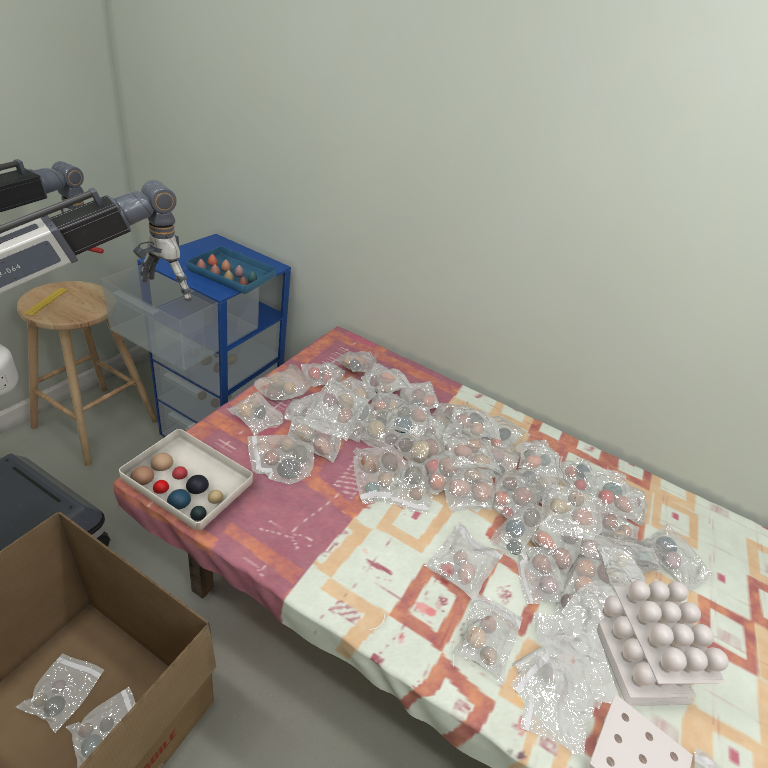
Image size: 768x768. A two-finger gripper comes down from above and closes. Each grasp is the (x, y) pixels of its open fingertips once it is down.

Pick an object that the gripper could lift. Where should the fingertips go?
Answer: [[462, 630], [486, 651]]

